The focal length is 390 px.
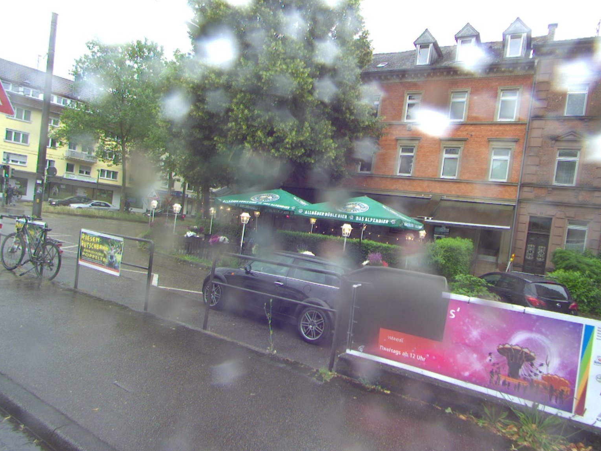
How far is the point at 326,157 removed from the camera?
1926 centimetres

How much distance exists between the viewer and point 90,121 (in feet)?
109

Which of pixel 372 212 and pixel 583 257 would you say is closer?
pixel 372 212

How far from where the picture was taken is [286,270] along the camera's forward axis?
28.8ft

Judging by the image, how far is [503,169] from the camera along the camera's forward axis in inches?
898

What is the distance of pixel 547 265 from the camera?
21090mm

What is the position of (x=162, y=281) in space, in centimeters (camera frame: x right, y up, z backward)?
(-378, -148, -1067)

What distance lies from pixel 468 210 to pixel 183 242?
1587 centimetres

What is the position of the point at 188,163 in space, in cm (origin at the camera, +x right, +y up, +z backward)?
(-599, 318, -2093)

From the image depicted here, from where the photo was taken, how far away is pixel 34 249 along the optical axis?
25.5ft

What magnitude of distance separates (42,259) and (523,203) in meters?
22.7

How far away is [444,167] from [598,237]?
884 centimetres

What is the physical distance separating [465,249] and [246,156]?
10.7 m

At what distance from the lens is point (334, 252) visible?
65.0ft

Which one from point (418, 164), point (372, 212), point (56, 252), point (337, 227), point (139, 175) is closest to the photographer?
point (56, 252)

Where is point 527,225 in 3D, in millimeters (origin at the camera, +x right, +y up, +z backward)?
(12787, 16, -21650)

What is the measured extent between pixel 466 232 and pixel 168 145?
765 inches

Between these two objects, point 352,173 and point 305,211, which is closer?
point 305,211

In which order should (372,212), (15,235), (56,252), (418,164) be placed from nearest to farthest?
(56,252), (15,235), (372,212), (418,164)

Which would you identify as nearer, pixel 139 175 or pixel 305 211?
pixel 305 211

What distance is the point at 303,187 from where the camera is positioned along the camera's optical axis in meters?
29.0

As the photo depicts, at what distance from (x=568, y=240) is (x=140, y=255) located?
877 inches

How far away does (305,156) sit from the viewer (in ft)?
64.9
